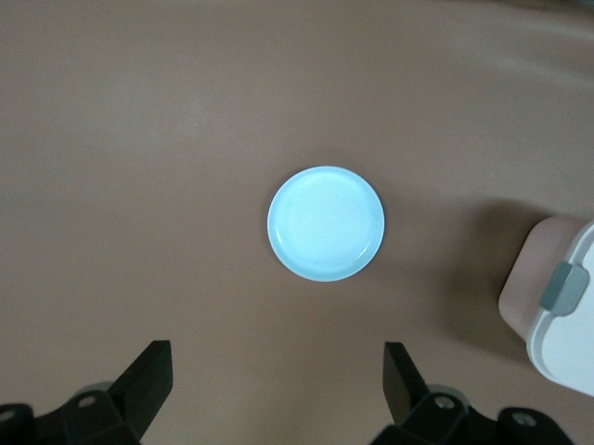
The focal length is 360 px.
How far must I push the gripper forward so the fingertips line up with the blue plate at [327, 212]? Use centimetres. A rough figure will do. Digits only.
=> 42
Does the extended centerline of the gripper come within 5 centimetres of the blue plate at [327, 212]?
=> No
